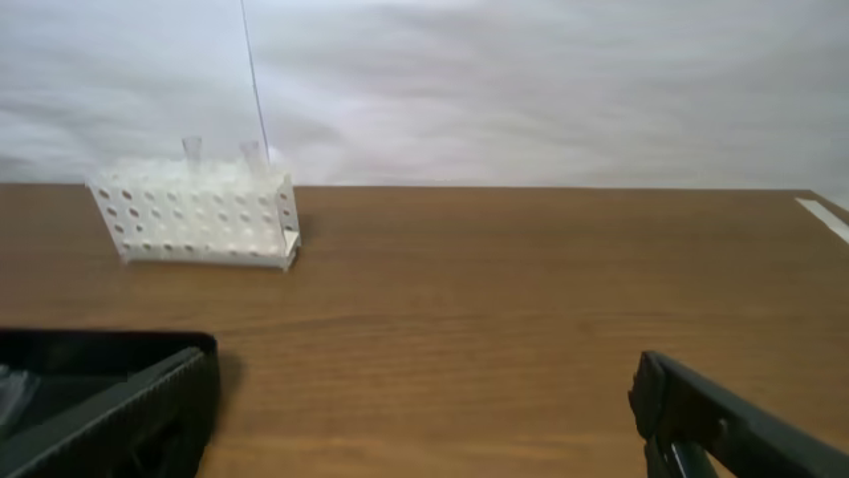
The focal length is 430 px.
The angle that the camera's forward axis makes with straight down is 57 degrees.
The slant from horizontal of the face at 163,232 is 88 degrees.
